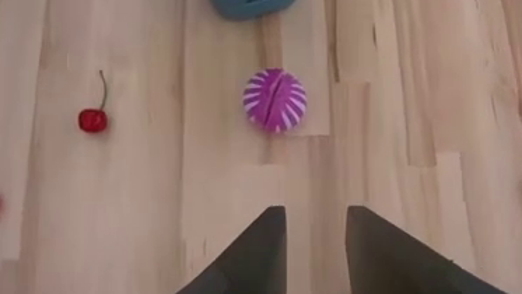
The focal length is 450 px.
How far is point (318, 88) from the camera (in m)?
0.432
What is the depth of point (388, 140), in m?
0.421
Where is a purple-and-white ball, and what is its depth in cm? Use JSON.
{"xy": [274, 95], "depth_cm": 38.8}
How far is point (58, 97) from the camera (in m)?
0.421
